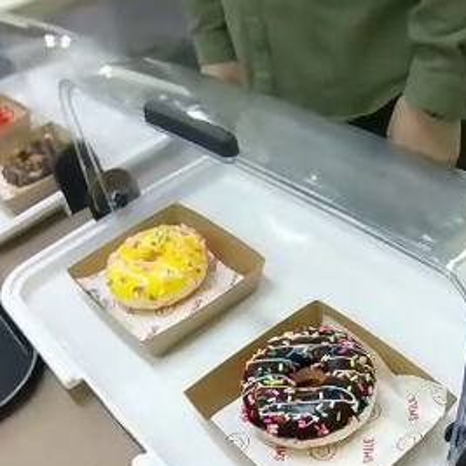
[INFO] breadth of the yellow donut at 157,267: 86mm
